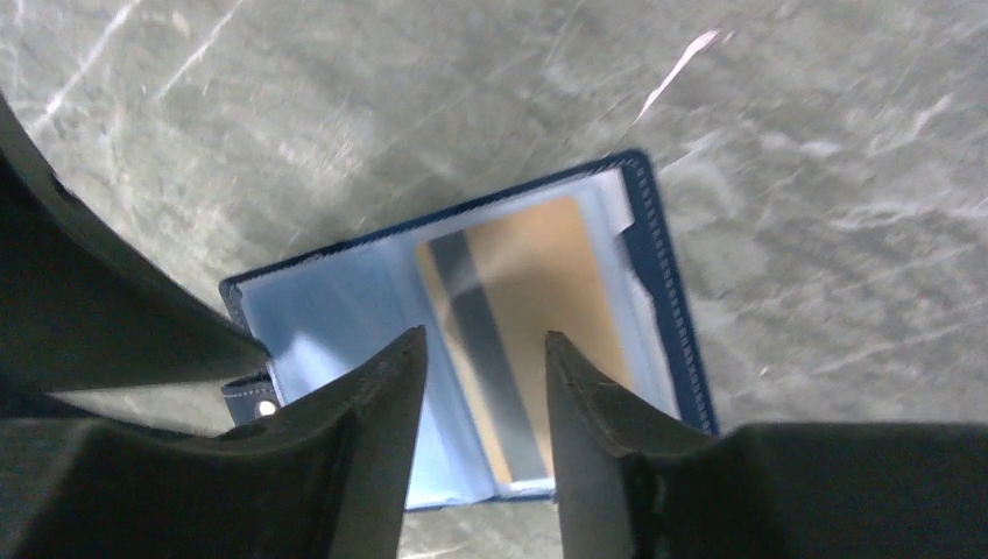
Gripper pointing at the card holder near [543, 259] with under 10 mm of offset from its axis? Yes or no? No.
Estimate the camera's range to the card holder near [543, 259]. 157 mm.
